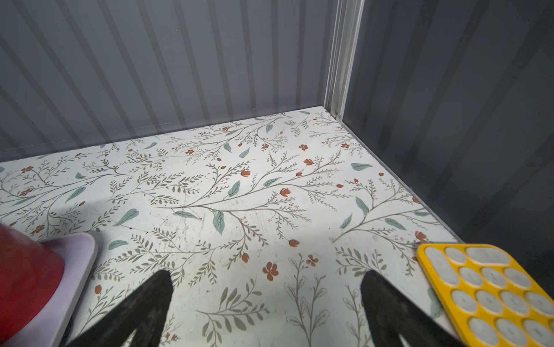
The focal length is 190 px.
Would you say the surface at (161, 11) or the surface at (252, 202) is farther from the camera?
A: the surface at (252, 202)
B: the surface at (161, 11)
B: the surface at (161, 11)
What is the direct line distance between the surface at (324, 142) and the surface at (193, 306)?
A: 105 millimeters
B: 178 millimeters
C: 302 millimeters
D: 512 millimeters
C: 302 millimeters
Say which is more distant from the camera: the surface at (160, 304) or the surface at (324, 142).
A: the surface at (160, 304)
B: the surface at (324, 142)
B: the surface at (324, 142)
The surface at (354, 138) closer than the surface at (308, 270)?
A: Yes
B: No
B: No
In this picture, how far from the camera is the surface at (193, 306)?
A: 84 millimeters
B: 38 millimeters
C: 185 millimeters
C: 185 millimeters
What's the spatial distance between the surface at (354, 138) and the surface at (308, 270)?
A: 1062 millimeters
B: 256 millimeters
C: 521 millimeters
B: 256 millimeters
